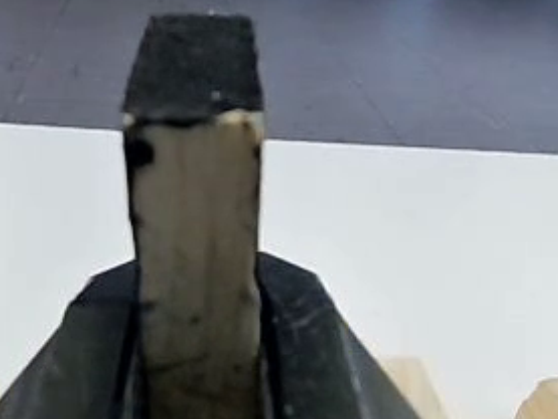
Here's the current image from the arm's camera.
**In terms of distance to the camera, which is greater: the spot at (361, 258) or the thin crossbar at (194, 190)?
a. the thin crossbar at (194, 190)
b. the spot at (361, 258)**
b

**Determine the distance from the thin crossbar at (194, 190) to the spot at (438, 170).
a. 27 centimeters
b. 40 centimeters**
b

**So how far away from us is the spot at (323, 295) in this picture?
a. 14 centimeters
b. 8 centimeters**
b

